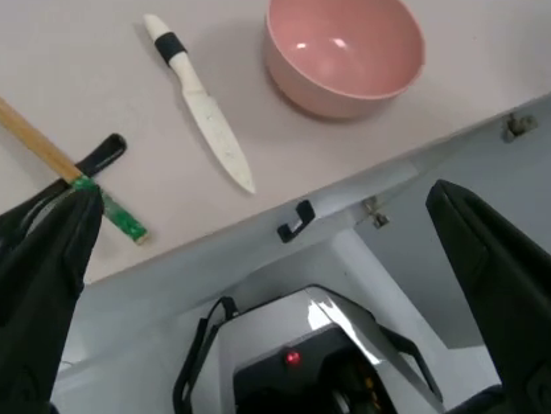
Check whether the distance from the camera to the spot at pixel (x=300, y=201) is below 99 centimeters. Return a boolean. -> True
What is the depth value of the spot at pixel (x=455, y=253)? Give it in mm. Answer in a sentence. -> Measured from the camera, the spot at pixel (x=455, y=253) is 119 millimeters away.
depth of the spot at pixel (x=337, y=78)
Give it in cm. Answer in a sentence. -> The spot at pixel (x=337, y=78) is at a depth of 45.8 centimeters.
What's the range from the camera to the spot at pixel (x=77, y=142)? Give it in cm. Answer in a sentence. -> The camera is separated from the spot at pixel (x=77, y=142) by 36.3 centimeters.
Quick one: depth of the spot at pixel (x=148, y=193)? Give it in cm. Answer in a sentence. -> Seen from the camera, the spot at pixel (x=148, y=193) lies at a depth of 36.1 centimeters.
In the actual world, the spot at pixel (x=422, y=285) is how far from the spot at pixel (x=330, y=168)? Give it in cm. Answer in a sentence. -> A string stretched from the spot at pixel (x=422, y=285) to the spot at pixel (x=330, y=168) would measure 75.2 centimeters.
